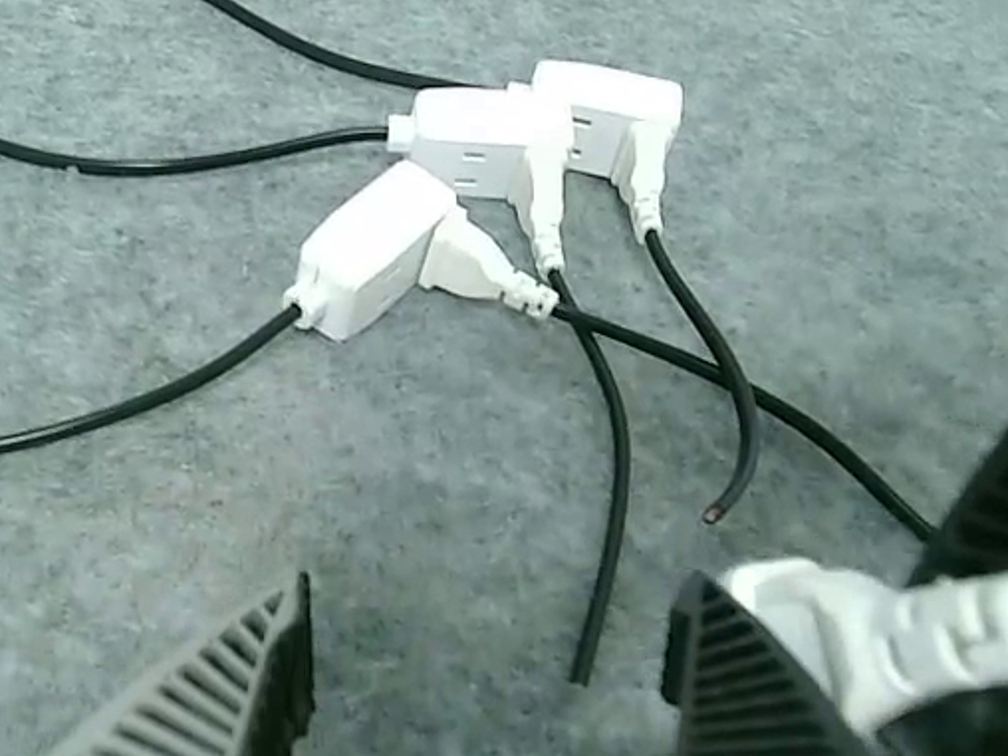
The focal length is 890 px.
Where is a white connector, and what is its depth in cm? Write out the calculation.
Pixel: (497, 143)
Opposite edges: (472, 197), (551, 100)
Size in the image = sqrt((551 - 472)**2 + (197 - 100)**2) = 125 px
True size ~ 3.7 cm
Depth = focal length * true size / size in the image = 890 * 3.7 / 125 = 26.3 cm
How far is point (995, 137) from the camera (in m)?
0.368
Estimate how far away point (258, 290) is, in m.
0.255
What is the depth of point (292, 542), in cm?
21.0
